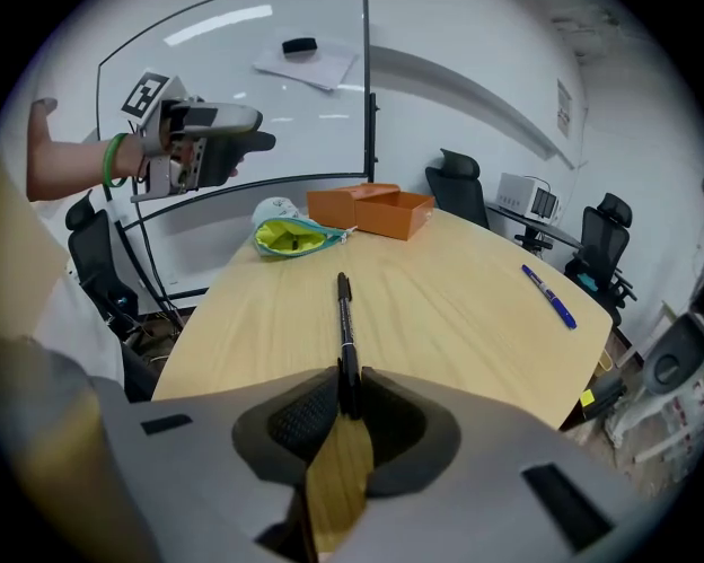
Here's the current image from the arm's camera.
> How far off is the point at (468, 270) from whoever took this picture? Roughly is fine.
roughly 215 millimetres
> Is the slim black pen at (344, 325) less than 100 millimetres from the camera? Yes or no?
no
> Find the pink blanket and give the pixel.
not in view
> Depth difference? the point at (495, 225) vs. the point at (357, 126). Roughly is fine.
roughly 756 millimetres
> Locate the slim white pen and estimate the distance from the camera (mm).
no slim white pen in view
